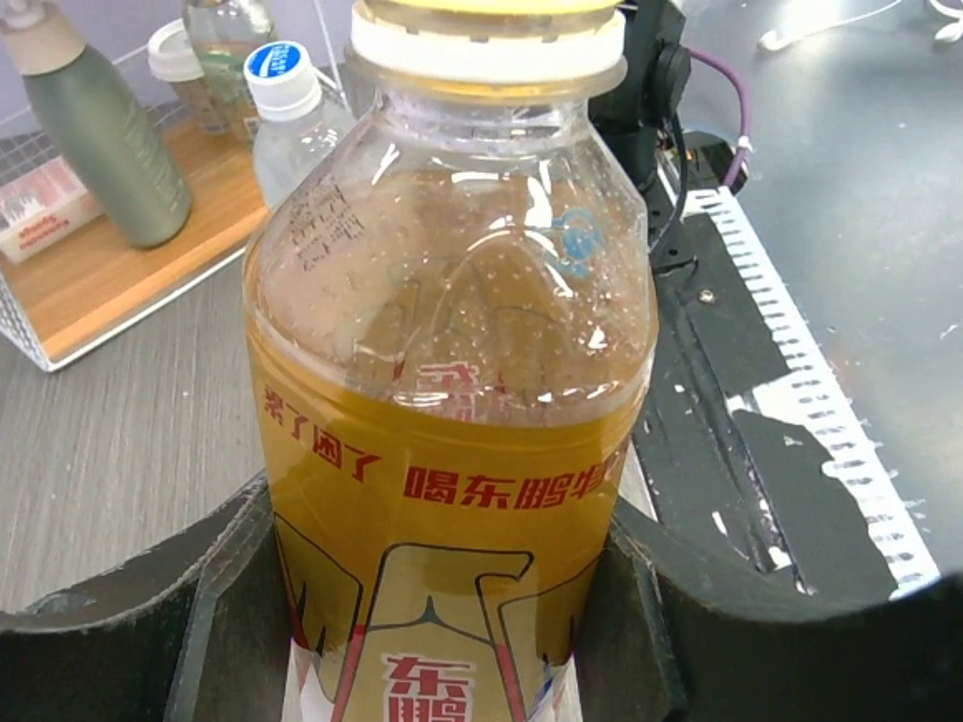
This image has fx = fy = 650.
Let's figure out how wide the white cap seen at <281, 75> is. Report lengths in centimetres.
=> 3.0 centimetres
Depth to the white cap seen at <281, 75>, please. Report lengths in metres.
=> 0.283 metres
